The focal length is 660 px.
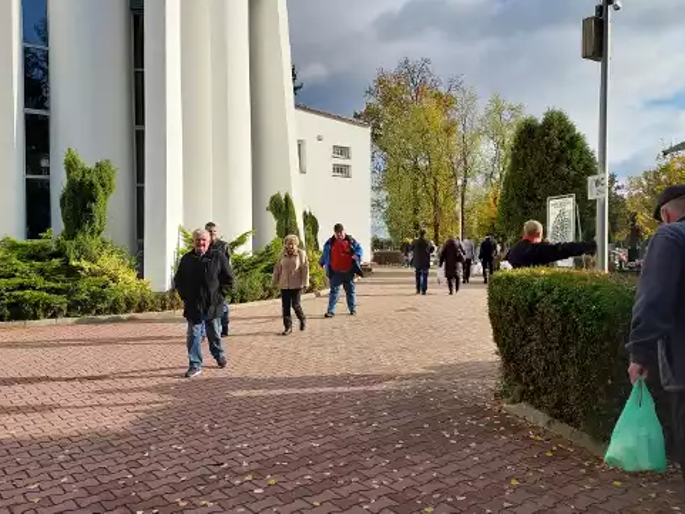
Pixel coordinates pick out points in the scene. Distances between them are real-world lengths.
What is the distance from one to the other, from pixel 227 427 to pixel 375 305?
10578mm

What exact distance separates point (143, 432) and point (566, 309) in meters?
3.53

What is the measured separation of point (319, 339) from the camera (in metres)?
10.4

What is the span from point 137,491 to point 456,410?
2.92 metres

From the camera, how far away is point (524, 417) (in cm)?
556

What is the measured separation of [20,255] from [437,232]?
88.8ft

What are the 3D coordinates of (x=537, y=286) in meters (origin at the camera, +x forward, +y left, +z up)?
(5.26, -1.57, -0.24)

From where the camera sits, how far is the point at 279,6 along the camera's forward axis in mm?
20029

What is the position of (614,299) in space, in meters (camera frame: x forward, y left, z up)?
(4.44, -1.85, -0.29)

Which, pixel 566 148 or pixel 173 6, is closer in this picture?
pixel 173 6

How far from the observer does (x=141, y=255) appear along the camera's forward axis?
55.7ft

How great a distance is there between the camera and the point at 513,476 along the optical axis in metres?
4.35

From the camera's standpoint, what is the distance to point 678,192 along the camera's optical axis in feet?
10.2

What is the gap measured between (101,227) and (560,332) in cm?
1097

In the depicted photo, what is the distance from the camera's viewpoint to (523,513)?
3.78 m

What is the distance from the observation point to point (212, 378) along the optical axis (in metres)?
7.63

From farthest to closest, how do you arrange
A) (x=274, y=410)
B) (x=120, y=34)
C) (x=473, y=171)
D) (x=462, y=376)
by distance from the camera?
(x=473, y=171) > (x=120, y=34) > (x=462, y=376) > (x=274, y=410)

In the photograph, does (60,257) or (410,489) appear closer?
(410,489)

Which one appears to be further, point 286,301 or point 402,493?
point 286,301

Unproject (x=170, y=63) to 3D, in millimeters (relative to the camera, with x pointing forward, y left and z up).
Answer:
(14884, 3830, 4313)

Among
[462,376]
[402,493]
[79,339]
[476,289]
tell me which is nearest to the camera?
[402,493]

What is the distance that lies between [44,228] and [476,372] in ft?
39.0

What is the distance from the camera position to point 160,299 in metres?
14.0
